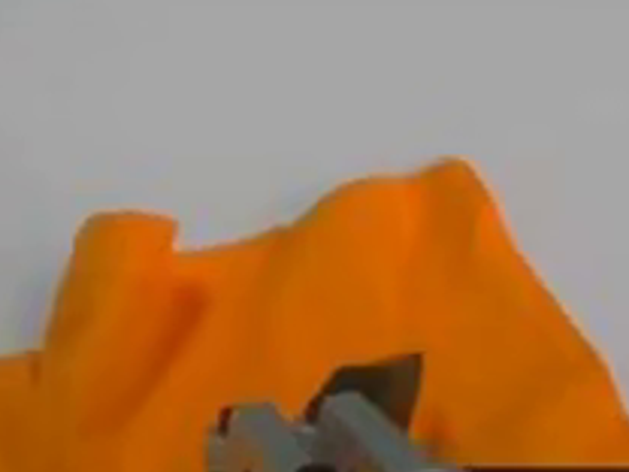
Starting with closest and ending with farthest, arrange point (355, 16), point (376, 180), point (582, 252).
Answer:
point (582, 252) < point (376, 180) < point (355, 16)

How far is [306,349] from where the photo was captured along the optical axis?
0.848 ft

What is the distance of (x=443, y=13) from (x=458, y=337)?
14.9 centimetres

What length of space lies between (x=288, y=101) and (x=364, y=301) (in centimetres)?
9.2

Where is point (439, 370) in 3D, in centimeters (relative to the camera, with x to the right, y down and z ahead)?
(3.1, 3.3, 24.8)

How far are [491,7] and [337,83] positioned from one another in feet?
0.227

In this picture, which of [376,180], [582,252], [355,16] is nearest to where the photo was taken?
[582,252]

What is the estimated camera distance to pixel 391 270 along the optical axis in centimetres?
27.3

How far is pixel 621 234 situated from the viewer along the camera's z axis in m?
0.271

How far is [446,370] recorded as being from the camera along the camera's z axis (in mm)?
248

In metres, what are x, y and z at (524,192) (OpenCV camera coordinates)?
(0.062, -0.012, 0.288)

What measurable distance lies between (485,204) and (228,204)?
74 mm

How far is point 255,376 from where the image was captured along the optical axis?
255mm

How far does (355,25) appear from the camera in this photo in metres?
0.359

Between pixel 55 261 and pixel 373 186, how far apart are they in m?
0.087

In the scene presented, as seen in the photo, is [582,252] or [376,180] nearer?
[582,252]

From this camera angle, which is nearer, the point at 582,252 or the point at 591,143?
the point at 582,252

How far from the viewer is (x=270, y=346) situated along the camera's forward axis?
26.1cm

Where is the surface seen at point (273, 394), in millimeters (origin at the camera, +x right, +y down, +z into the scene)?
(-8, 37, 250)

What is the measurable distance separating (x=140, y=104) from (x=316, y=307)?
0.358ft

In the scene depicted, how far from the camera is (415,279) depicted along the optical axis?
27.0 centimetres

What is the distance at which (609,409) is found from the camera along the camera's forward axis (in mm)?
231
